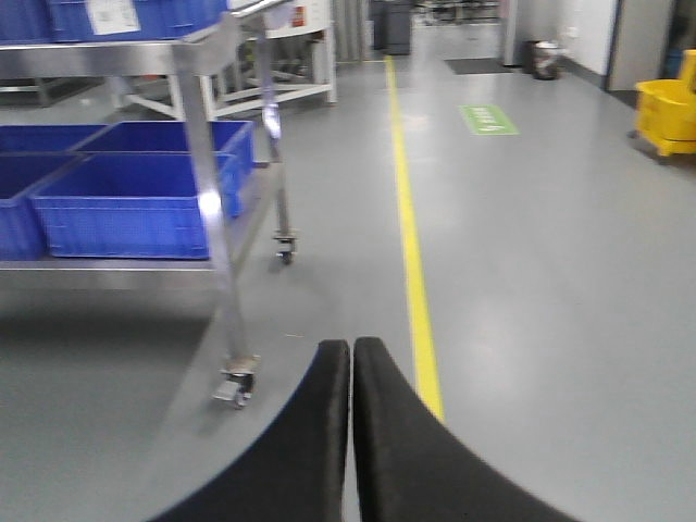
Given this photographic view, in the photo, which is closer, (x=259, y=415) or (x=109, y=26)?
(x=109, y=26)

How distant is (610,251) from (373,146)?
164.8 centimetres

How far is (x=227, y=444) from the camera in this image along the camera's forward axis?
131.0cm

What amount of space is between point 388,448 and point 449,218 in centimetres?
237.7

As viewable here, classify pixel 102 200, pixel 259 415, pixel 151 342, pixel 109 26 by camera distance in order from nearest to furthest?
pixel 109 26
pixel 102 200
pixel 259 415
pixel 151 342

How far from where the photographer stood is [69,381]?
1.528m

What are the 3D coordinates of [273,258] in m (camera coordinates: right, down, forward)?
(-0.294, 0.057, 2.124)

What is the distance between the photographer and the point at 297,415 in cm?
8.4

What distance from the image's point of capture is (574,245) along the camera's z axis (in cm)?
213.8

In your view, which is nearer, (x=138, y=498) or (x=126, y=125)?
(x=138, y=498)

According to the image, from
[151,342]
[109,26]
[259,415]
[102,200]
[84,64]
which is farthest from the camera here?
[151,342]

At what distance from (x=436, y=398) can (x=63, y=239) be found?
1.025m

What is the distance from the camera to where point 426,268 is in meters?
2.020

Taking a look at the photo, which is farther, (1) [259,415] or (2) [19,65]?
(1) [259,415]

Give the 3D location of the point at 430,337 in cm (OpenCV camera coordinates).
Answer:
(25.2, 28.7, 164.7)

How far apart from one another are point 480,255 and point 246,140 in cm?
98.6

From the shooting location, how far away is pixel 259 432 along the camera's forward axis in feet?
4.397

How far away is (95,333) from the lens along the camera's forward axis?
5.646 feet

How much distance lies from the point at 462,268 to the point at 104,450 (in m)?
1.301

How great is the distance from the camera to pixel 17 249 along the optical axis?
1.326 metres

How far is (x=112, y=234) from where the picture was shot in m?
1.318

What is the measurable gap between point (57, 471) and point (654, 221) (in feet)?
7.644

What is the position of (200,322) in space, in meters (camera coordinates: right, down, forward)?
(-0.480, 0.257, 1.760)
